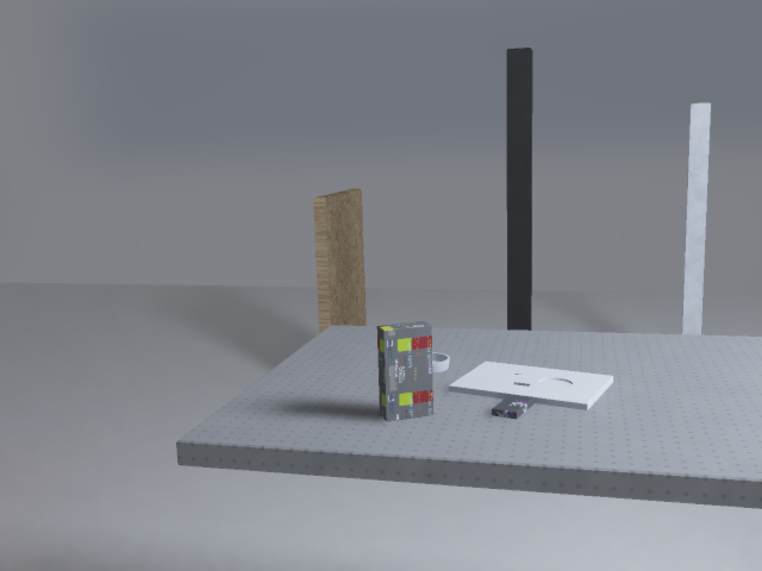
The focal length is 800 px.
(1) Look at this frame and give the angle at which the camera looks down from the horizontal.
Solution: 10 deg
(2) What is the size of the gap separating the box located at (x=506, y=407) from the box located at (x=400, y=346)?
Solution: 7 centimeters
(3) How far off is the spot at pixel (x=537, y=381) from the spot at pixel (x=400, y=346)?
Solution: 22 centimeters
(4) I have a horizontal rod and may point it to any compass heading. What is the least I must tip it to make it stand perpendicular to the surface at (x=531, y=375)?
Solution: 90 deg
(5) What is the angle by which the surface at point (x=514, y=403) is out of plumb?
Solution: 89 deg
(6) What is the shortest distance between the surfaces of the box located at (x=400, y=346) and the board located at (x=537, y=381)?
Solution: 7 centimeters
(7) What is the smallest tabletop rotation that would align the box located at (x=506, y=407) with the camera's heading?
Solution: 31 deg
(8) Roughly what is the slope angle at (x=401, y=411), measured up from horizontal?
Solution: 90 deg
